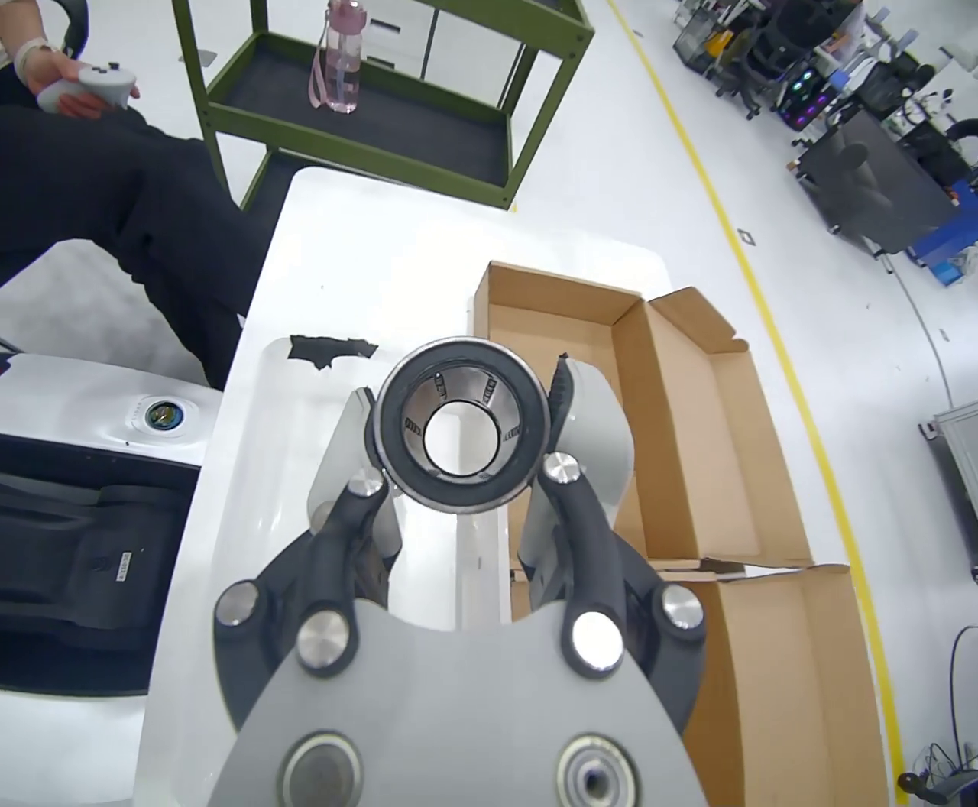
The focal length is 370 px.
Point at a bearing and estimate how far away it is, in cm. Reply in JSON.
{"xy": [393, 434], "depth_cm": 10.3}
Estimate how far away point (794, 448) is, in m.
1.472
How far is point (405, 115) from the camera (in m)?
0.878
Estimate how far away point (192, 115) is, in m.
1.226
